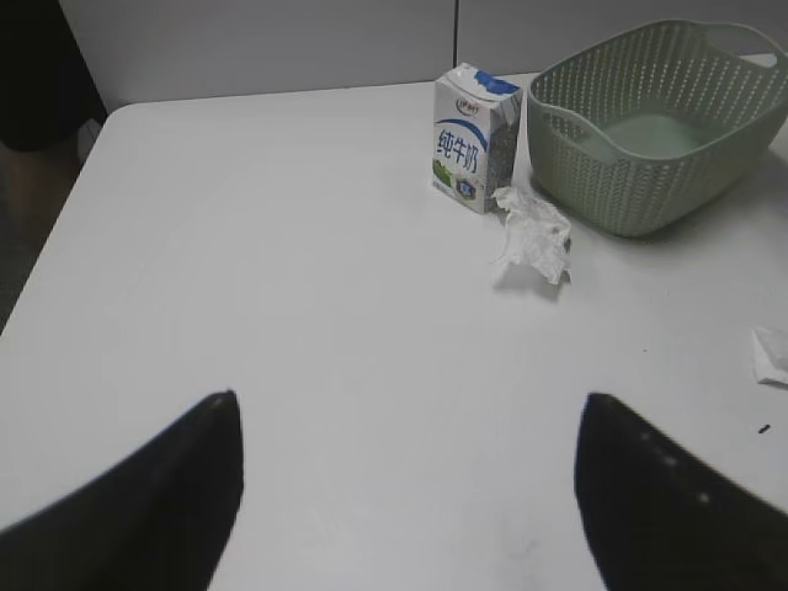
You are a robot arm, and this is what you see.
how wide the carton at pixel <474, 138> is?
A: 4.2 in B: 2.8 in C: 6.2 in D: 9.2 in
B
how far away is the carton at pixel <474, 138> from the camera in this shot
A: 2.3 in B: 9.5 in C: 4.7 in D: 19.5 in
D
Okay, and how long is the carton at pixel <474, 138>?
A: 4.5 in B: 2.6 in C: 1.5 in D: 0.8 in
A
